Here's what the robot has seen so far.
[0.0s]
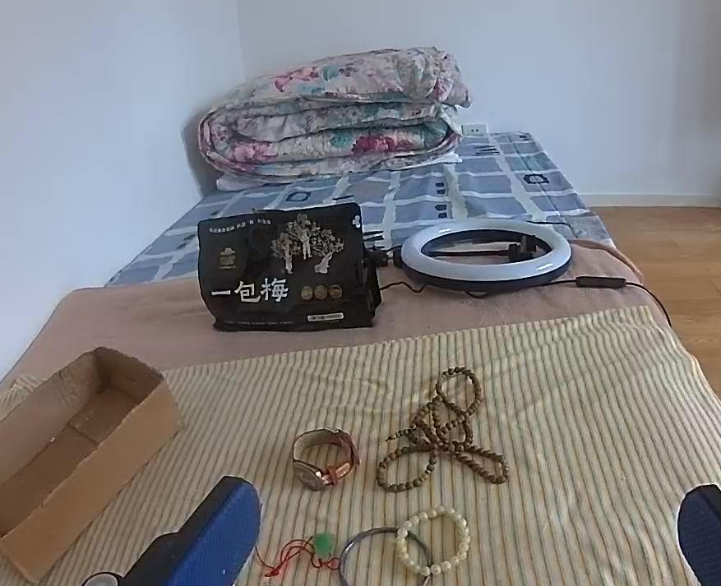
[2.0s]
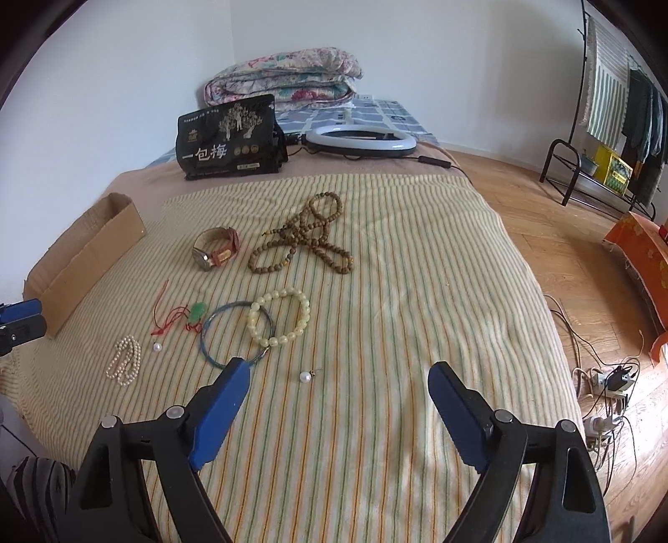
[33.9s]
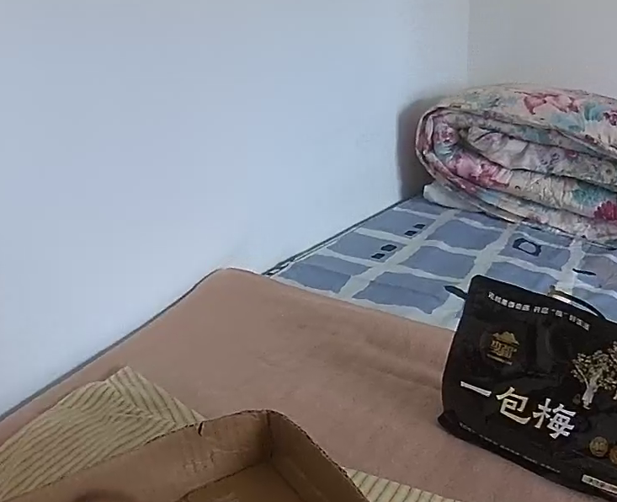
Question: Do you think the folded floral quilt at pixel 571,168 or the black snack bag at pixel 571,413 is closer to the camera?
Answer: black snack bag

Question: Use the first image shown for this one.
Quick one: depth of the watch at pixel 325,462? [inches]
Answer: 17.2

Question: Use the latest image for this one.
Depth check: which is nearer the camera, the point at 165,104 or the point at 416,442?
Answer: point at 416,442

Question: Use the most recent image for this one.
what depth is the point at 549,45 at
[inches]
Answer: 54.1

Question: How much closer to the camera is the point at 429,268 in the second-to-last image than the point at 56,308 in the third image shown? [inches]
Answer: 11.2

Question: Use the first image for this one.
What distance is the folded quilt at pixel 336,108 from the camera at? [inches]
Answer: 51.4

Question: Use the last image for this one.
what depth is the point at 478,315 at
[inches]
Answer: 17.5

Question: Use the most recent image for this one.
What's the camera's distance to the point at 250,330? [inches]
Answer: 24.9

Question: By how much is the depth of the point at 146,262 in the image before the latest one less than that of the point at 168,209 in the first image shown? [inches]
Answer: 39.5

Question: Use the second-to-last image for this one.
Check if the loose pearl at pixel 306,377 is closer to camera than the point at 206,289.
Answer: yes

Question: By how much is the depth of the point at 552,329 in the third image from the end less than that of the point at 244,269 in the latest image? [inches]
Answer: 10.8

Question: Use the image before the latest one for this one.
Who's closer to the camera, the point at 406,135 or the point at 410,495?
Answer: point at 410,495

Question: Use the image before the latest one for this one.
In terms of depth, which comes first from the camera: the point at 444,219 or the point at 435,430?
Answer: point at 435,430

